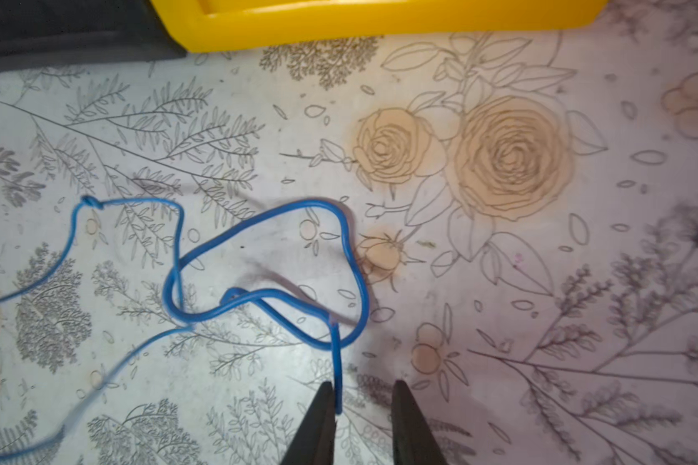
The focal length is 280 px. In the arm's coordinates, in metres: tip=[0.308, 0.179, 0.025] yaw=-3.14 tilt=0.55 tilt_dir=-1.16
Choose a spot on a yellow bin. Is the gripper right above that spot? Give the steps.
Yellow bin: pixel (357, 17)
Where the gripper would land: (367, 380)
Error right in the image: about 0.005 m (as if seen from straight overhead; perspective puts the point's pixel left of the landing spot)
Error up in the image: about 0.104 m
Image right, in the arm's axes = (cos(yaw), sin(yaw)) = (cos(-3.14), sin(-3.14)) = (-1.000, -0.002)
Image up, in the arm's axes = (-sin(yaw), cos(yaw)) = (0.002, -1.000)
Move = error right * image right + error up * image up = 0.005 * (-1.000, -0.002) + 0.104 * (0.002, -1.000) = (-0.005, -0.104) m
Target = tip + move = (0.308, 0.179) + (-0.005, -0.104) = (0.303, 0.075) m
Length of the move = sqrt((-0.005)^2 + (-0.104)^2) = 0.104 m
Lined up (within 0.02 m)? 0.104 >= 0.02, so no
